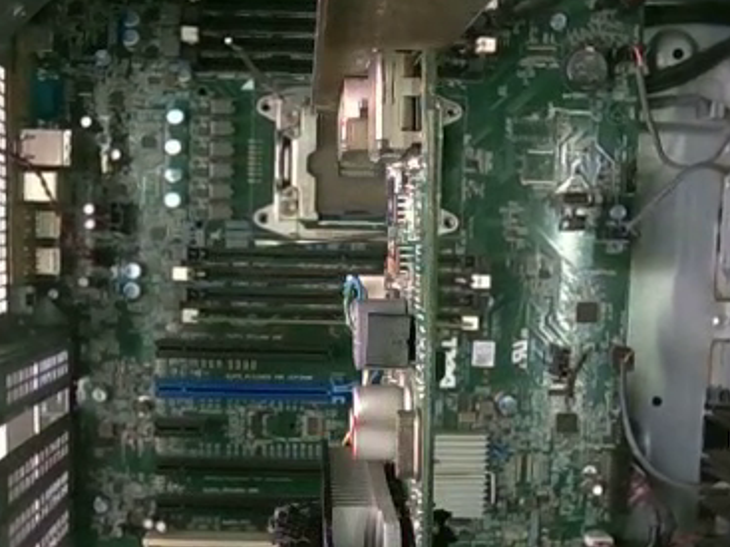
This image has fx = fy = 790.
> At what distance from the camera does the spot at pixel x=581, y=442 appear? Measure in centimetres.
Looking through the camera, the spot at pixel x=581, y=442 is about 41.6 cm away.
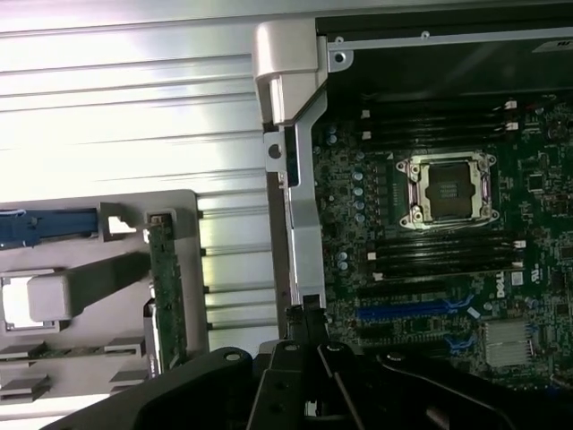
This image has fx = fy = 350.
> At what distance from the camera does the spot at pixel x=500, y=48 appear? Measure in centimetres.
Looking through the camera, the spot at pixel x=500, y=48 is about 24.2 cm away.
